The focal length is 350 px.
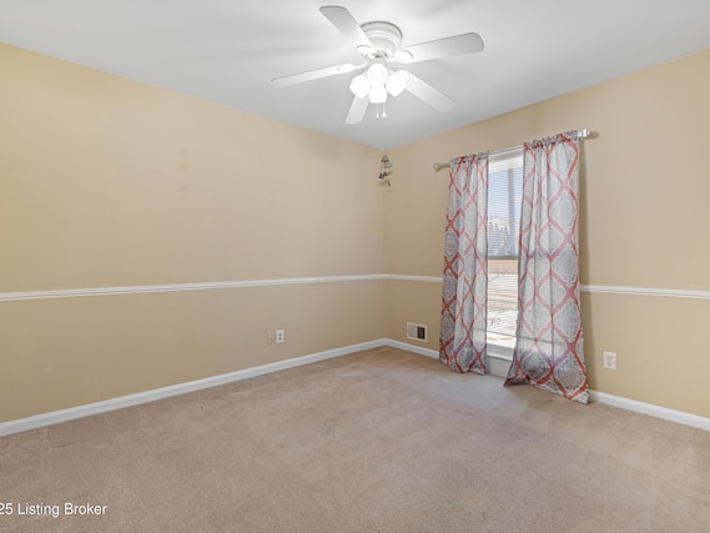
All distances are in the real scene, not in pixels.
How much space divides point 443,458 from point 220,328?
2058mm

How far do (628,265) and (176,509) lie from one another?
3062 mm

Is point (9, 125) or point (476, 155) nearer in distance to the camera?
point (9, 125)

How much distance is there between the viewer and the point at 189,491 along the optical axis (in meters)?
1.69

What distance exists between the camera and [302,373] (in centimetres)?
328

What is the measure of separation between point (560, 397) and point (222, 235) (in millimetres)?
3017

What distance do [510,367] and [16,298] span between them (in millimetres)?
3547

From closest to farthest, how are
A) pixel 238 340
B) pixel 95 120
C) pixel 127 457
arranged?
pixel 127 457, pixel 95 120, pixel 238 340

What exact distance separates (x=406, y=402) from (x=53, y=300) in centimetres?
250

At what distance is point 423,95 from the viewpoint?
7.19 ft

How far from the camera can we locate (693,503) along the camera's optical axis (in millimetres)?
1512

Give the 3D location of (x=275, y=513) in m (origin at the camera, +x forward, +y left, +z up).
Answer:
(1.53, 0.34, -1.06)

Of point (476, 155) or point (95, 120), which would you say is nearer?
point (95, 120)

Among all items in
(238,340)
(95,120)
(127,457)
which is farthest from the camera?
(238,340)

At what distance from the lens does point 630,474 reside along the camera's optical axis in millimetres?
1720

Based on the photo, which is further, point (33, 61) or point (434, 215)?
point (434, 215)

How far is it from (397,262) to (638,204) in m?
2.33

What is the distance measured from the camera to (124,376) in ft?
8.55

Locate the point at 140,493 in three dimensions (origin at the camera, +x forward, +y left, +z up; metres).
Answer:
(1.68, 0.99, -1.06)

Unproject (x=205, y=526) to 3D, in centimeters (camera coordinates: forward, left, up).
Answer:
(147, 61, -106)

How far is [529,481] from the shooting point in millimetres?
1697

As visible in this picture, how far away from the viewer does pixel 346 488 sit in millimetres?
1687

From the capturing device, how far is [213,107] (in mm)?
2995
